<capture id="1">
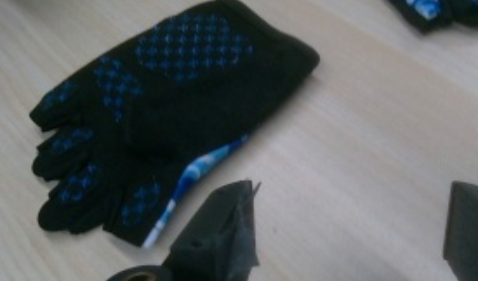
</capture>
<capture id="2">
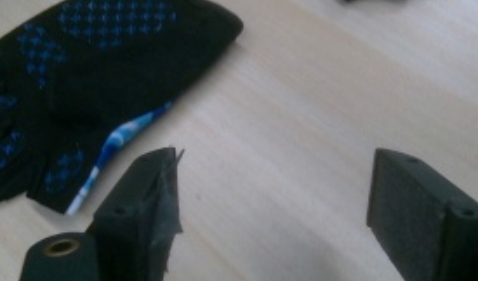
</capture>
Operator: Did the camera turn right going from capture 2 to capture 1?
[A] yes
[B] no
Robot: [B] no
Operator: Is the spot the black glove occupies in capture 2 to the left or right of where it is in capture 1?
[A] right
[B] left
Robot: [B] left
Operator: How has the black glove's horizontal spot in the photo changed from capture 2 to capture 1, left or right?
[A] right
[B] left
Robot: [A] right
